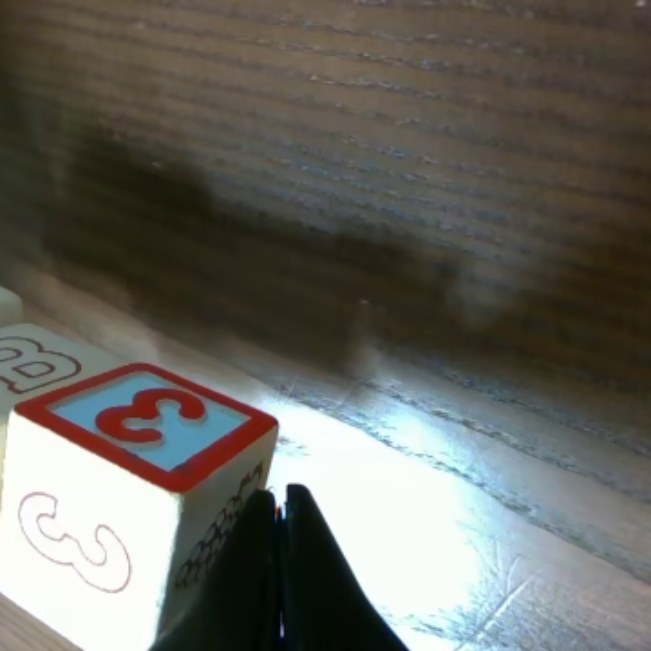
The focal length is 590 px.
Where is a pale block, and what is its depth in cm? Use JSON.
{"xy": [136, 467], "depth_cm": 8.1}
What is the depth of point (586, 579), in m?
0.12
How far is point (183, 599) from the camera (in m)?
0.08
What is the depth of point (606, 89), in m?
0.10
